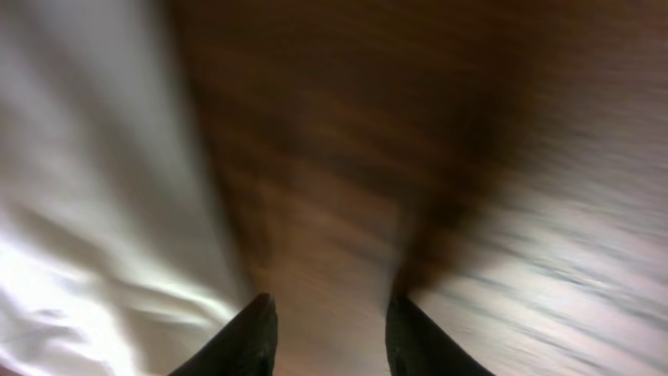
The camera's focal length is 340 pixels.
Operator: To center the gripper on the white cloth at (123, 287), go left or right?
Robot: left
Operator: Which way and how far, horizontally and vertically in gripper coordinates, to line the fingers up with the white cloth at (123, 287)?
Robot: 8.6 centimetres to the left, then 2.5 centimetres down
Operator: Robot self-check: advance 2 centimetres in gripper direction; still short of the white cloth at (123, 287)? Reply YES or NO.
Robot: YES
